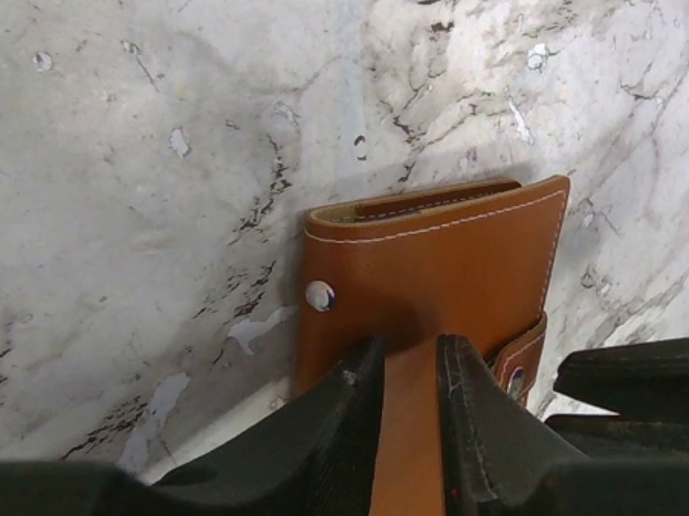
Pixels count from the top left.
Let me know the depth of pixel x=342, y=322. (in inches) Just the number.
5.6
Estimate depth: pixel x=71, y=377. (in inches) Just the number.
4.7
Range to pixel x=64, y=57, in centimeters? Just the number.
9.9
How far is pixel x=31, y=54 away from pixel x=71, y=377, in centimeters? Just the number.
5.3
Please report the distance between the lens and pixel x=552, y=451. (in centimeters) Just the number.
7.9
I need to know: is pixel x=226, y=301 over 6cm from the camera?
Yes
